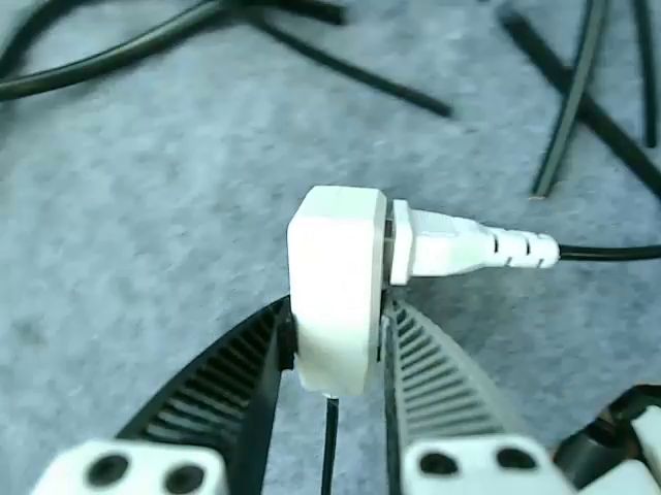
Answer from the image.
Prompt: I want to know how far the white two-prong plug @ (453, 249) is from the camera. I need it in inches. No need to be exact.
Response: 5

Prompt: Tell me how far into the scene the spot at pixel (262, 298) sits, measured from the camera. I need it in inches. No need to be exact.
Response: 7

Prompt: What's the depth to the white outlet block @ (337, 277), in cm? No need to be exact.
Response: 11

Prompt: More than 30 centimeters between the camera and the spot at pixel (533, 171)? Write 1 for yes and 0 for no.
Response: 0

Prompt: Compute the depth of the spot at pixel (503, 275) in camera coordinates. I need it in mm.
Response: 149

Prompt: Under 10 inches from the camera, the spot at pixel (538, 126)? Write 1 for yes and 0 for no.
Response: 1

